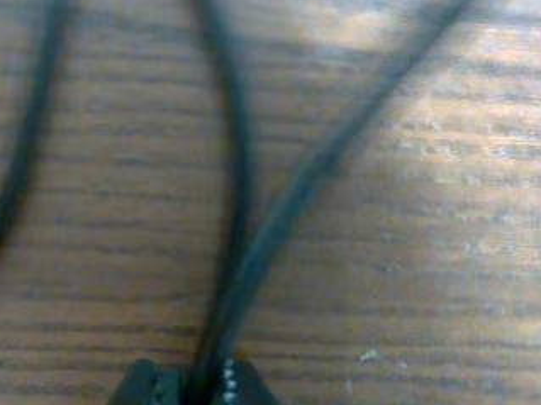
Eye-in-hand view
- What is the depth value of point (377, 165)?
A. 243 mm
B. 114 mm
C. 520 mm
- B.
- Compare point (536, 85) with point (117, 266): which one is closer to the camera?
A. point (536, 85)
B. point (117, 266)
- B.
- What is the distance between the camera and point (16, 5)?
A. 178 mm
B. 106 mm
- B.
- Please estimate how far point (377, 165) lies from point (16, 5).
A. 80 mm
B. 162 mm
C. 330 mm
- A.
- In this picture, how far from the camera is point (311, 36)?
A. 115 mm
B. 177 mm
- A.
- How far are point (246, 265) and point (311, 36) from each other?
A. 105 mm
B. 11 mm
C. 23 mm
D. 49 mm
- D.
